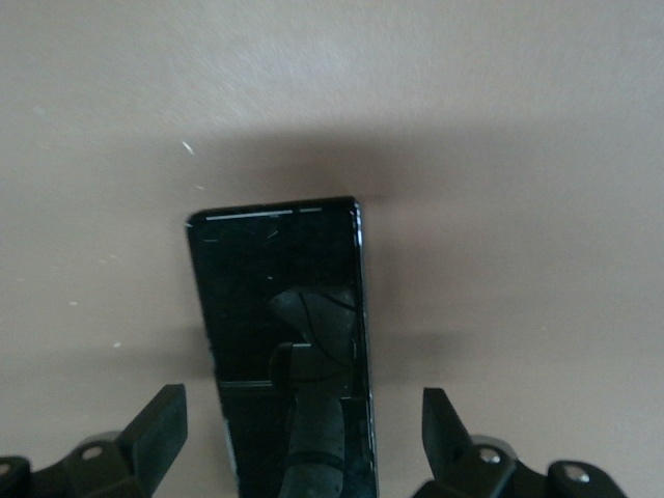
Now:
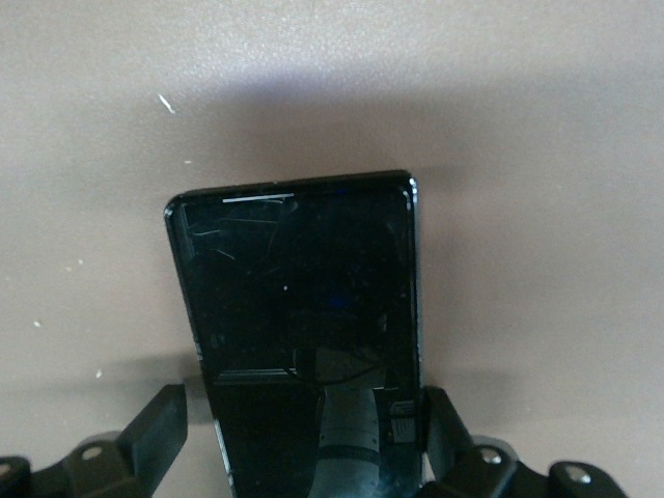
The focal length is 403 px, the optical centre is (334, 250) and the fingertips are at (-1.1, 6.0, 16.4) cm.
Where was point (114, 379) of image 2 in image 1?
[130, 348]
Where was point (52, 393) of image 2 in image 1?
[77, 361]
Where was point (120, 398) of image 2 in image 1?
[133, 365]
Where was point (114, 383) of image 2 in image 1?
[130, 352]
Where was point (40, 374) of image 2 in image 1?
[71, 343]
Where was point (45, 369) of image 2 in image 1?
[74, 340]
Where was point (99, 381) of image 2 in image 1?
[117, 349]
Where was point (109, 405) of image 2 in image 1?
[122, 371]
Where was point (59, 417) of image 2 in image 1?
[80, 381]
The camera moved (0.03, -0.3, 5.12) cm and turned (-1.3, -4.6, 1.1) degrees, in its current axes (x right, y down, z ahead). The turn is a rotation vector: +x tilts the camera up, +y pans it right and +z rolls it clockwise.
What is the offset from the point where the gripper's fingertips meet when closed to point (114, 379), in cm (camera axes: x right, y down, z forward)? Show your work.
Match in image 1: (130, 348)
Lens distortion: small
Without the rotation = (130, 348) rotated by (1.3, 4.6, -1.1) degrees = (172, 338)
Parallax in x = 172 - 114 = 58 px
Pixels from centre = 172 - 334 = -162 px
Depth = (focal length · move right - pixels from centre · move ahead) / parallax = (403 · 0.03 - (-162) · 5.12) / 58 = (12.09 - (-829.44)) / 58 = 841.53 / 58 = 14.5 cm
Right of the camera = (x - centre x) · depth / focal length = (114 - 334) · 14.5 / 403 = -7.9 cm
Down from the camera = (y - centre y) · depth / focal length = (379 - 250) · 14.5 / 403 = 4.6 cm
Offset = (right, down, depth) - fingertips = (-7.9, 4.6, 14.5) - (-1.1, 6.0, 16.4) = (-6.8, -1.4, -1.9) cm
Between the fingers? no
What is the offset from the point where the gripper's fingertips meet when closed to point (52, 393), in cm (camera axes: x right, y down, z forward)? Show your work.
Match in image 1: (77, 361)
Lens distortion: small
Without the rotation = (77, 361) rotated by (1.3, 4.6, -1.1) degrees = (124, 351)
Parallax in x = 124 - 52 = 72 px
Pixels from centre = 124 - 334 = -210 px
Depth = (focal length · move right - pixels from centre · move ahead) / parallax = (403 · 0.03 - (-210) · 5.12) / 72 = (12.09 - (-1075.2)) / 72 = 1087.29 / 72 = 15.1 cm
Right of the camera = (x - centre x) · depth / focal length = (52 - 334) · 15.1 / 403 = -10.6 cm
Down from the camera = (y - centre y) · depth / focal length = (393 - 250) · 15.1 / 403 = 5.4 cm
Offset = (right, down, depth) - fingertips = (-10.6, 5.4, 15.1) - (-1.1, 6.0, 16.4) = (-9.5, -0.6, -1.3) cm
Between the fingers? no
